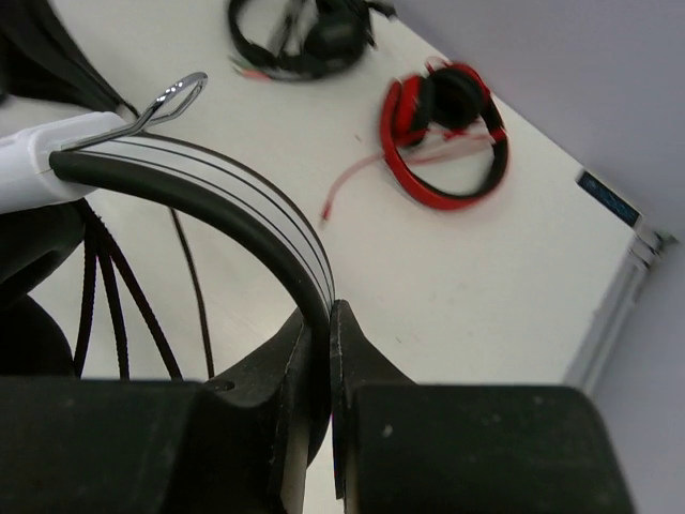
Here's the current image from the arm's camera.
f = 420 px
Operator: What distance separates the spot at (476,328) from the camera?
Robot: 50.2 cm.
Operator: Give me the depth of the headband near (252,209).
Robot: 10.4 cm.
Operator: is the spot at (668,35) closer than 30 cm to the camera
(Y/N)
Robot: N.
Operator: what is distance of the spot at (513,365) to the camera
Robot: 49.6 cm.
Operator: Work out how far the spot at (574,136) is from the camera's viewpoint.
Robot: 60.2 cm.
